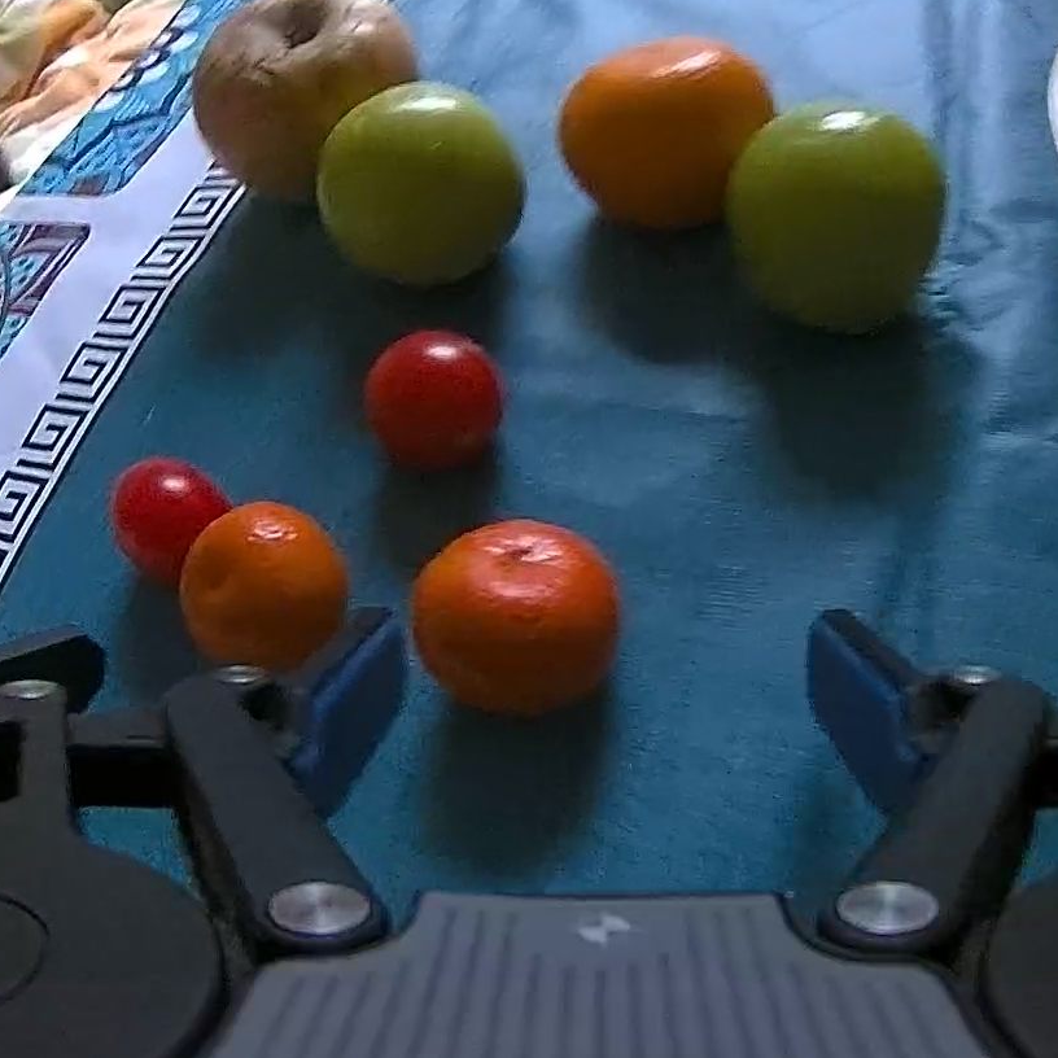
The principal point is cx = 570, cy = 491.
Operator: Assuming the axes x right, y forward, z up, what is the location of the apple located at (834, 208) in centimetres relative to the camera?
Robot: (5.1, 20.4, 4.1)
